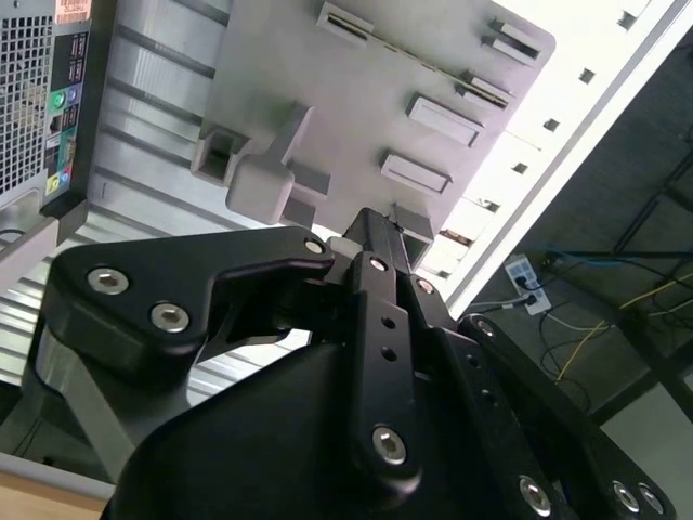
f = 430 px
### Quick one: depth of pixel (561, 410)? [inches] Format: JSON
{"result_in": 3.8}

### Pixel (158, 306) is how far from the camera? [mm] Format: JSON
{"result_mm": 73}

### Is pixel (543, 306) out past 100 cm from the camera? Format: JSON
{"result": true}

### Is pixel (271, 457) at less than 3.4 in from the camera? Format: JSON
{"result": true}

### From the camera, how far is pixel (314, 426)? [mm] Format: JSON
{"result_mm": 70}

